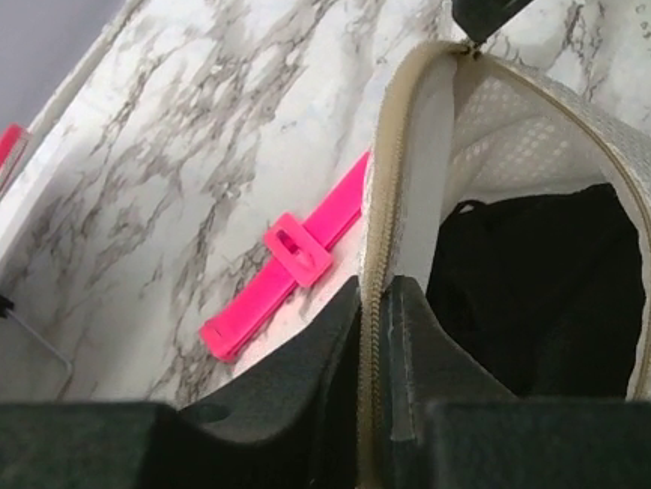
Find which of the surface at x=102, y=385 and the surface at x=566, y=339 lies farther from the camera.
A. the surface at x=102, y=385
B. the surface at x=566, y=339
Answer: A
What's the distance from my viewpoint to the surface at x=89, y=361?
A. 478 millimeters
B. 222 millimeters
C. 103 millimeters
D. 48 millimeters
Answer: A
Give me the depth of the surface at x=39, y=376.
A. 1052 millimeters
B. 238 millimeters
C. 500 millimeters
D. 113 millimeters
Answer: C
Report the point-to-point distance between the surface at x=290, y=349 and the surface at x=102, y=385.
A. 397 millimeters
B. 135 millimeters
C. 231 millimeters
D. 682 millimeters
Answer: A
Pick the nearer of the surface at x=290, y=349 and the surface at x=540, y=465.
A. the surface at x=290, y=349
B. the surface at x=540, y=465
Answer: B
Depth to the surface at x=336, y=322, please.
A. 234 millimeters
B. 112 millimeters
Answer: B
The surface at x=540, y=465 and the surface at x=336, y=322: distance?
A. 82 millimeters
B. 57 millimeters
C. 166 millimeters
D. 117 millimeters
Answer: A
